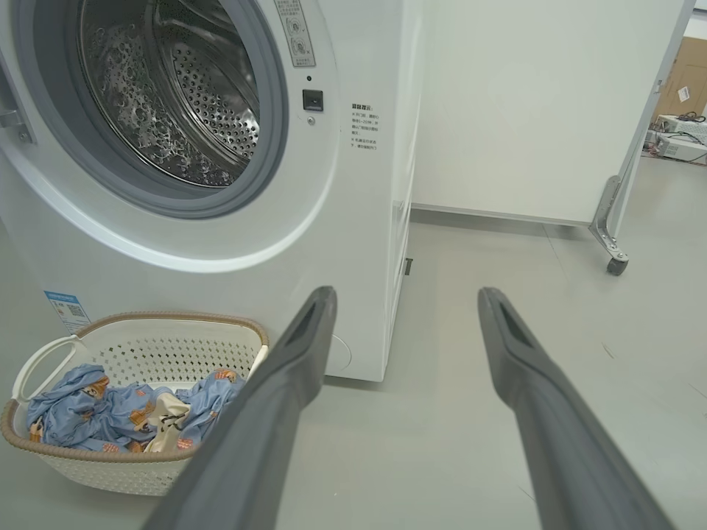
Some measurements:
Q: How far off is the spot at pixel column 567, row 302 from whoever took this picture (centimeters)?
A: Approximately 79.6 centimeters
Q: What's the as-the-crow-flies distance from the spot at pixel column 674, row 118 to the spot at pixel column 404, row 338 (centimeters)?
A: Approximately 270.1 centimeters
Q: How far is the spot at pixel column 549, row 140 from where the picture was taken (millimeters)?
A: Approximately 883 millimeters
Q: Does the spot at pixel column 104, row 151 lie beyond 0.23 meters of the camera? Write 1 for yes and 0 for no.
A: 1
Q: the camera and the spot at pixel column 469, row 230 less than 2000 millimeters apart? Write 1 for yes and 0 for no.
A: 1
